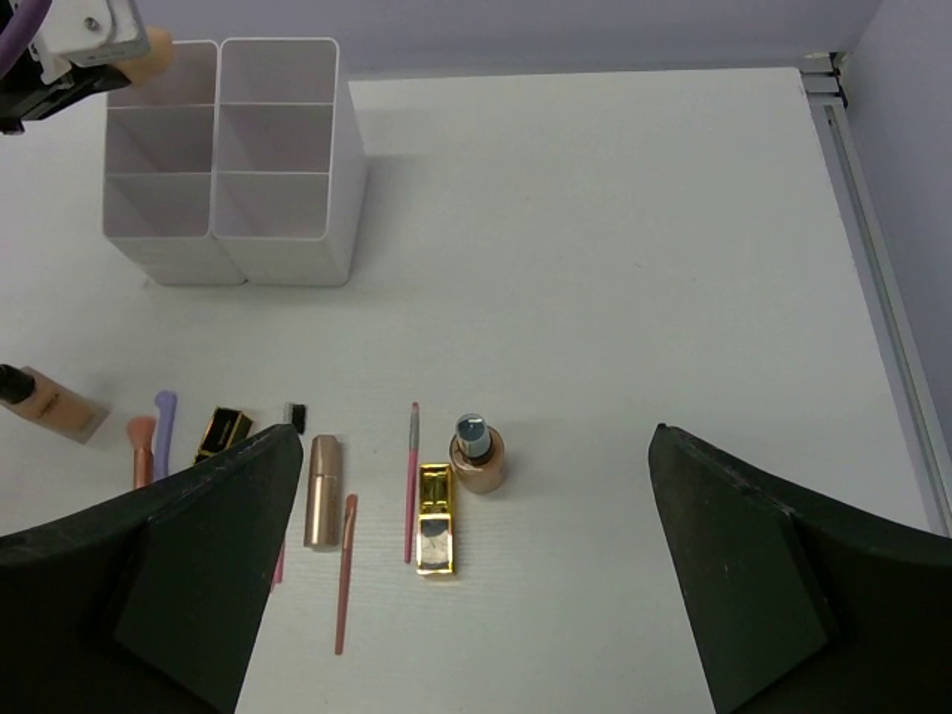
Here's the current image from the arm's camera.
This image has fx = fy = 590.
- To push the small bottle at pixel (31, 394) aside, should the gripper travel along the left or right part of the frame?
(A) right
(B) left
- (B) left
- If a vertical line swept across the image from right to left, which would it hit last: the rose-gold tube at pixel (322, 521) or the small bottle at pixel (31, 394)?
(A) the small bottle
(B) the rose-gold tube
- (A) the small bottle
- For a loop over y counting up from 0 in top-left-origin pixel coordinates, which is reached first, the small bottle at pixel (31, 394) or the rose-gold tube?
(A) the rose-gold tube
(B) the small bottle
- (B) the small bottle
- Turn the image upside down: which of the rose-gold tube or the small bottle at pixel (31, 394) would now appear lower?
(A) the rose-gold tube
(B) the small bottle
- (B) the small bottle
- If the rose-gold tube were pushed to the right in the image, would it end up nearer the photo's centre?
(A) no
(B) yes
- (B) yes
